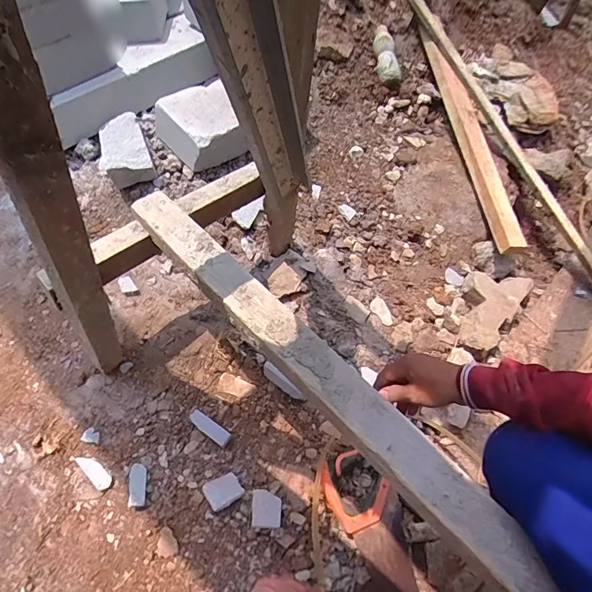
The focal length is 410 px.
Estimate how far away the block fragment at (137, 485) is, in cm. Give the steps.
Opposite edges: (138, 463), (137, 508)
Real size ≈ 7.6 cm
Size in the image = sqrt((138 - 137)^2 + (508 - 463)^2) = 45 px
Distance = focal length * real size / size in the image = 410 * 7.6 / 45 = 69.2 cm
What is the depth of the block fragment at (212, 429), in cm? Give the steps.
Opposite edges: (190, 414), (228, 442)
Real size ≈ 9.1 cm
Size in the image = sqrt((228 - 190)^2 + (442 - 414)^2) = 47 px
Distance = focal length * real size / size in the image = 410 * 9.1 / 47 = 79.4 cm
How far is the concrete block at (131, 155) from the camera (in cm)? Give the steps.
Opposite edges: (110, 120), (134, 185)
Real size ≈ 16.7 cm
Size in the image = sqrt((134 - 110)^2 + (185 - 120)^2) = 69 px
Distance = focal length * real size / size in the image = 410 * 16.7 / 69 = 99.2 cm
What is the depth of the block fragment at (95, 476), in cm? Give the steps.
Opposite edges: (78, 457), (105, 491)
Real size ≈ 7.3 cm
Size in the image = sqrt((105 - 78)^2 + (491 - 457)^2) = 43 px
Distance = focal length * real size / size in the image = 410 * 7.3 / 43 = 69.6 cm
